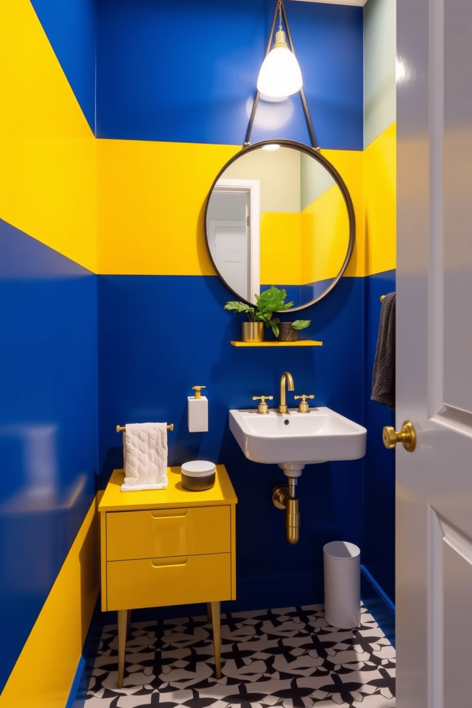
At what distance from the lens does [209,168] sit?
2.03 meters

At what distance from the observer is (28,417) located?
1060mm

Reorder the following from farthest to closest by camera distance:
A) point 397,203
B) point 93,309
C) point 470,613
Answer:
point 93,309, point 397,203, point 470,613

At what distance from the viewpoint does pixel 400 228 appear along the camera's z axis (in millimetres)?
968

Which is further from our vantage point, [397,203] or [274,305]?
[274,305]

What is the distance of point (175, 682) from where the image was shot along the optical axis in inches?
65.4

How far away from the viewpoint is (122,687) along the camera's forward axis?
64.6 inches

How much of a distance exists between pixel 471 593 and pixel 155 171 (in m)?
1.84

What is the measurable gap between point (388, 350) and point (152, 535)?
104 centimetres

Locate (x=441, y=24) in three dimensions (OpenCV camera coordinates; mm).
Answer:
(343, -549, 796)

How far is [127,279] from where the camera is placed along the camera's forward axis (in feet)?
6.57

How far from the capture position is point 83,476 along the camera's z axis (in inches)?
65.6

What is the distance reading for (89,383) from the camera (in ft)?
5.97

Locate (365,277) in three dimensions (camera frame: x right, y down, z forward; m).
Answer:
(0.58, -0.35, 2.14)

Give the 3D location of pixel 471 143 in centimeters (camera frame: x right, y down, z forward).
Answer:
(35, -31, 70)

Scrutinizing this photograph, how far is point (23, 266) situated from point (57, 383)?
41cm

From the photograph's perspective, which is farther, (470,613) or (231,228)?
(231,228)

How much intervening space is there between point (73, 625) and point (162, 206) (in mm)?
1560

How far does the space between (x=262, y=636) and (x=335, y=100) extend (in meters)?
2.29

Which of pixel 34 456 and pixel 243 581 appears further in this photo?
pixel 243 581

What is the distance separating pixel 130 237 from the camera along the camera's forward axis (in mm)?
1995

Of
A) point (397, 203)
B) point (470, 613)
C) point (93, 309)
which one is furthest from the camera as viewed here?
point (93, 309)

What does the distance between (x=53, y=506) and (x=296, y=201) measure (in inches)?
60.7
